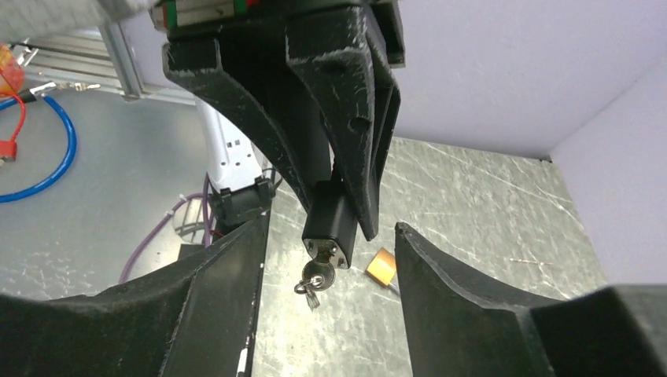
Not the pixel distance, the real one: how far is the point at (608,122) from the point at (198,110) in inches? Reply in plain English.
Answer:
roughly 33.7 inches
Tell me the distance between the camera and the point at (608,122). (Unit: inches) Reply in plain English.
Answer:
It's roughly 30.0 inches from the lens.
The point at (198,110) or the point at (284,137): which one is nearer the camera? Reply in plain English.
Answer:
The point at (284,137) is nearer the lens.
Estimate the camera's range to the point at (133,195). (Unit: inches) Reply in plain English.
Answer:
Approximately 22.6 inches.
What's the depth to the point at (75,162) in inches? Reply in plain English.
Answer:
Estimated at 22.9 inches.
distance camera the point at (195,303)
(Unit: inches) Reply in plain English.
Answer:
The camera is 3.2 inches from the point at (195,303).
what is distance of the point at (563,249) to the camera
(Unit: inches) Reply in plain English.
Answer:
28.8 inches, roughly.
